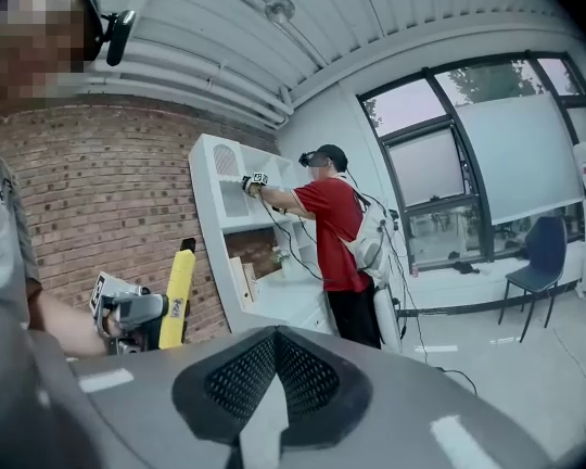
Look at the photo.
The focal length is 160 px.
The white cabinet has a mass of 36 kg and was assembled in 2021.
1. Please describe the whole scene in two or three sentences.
The photo shows a bright room with a brick wall, a white cabinet with shelves, and large dark-framed windows with a dark blue chair nearby. A person in a red shirt, wearing a white backpack-like device and gloves, reaches towards the cabinet. Another person is partly visible at the left beside a yellow patterned bar, and a dark gripper appears in the foreground.
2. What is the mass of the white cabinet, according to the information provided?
36 kg
3. Pick the nearer of the point seen at (178, 286) and the point at (200, 106).
The point seen at (178, 286), it seems.
4. Identify the one closer to the camera: the point at (295, 306) or the point at (293, 258).
The point at (295, 306).
5. camera to the point at (280, 279) distance pls
Estimated at 138.7 centimetres.
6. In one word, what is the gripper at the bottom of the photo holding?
Nothing
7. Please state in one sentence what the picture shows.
A person in a red shirt and dark cap reaches towards a white cabinet in a room with a brick wall and large windows, while another person is partly visible at the left.
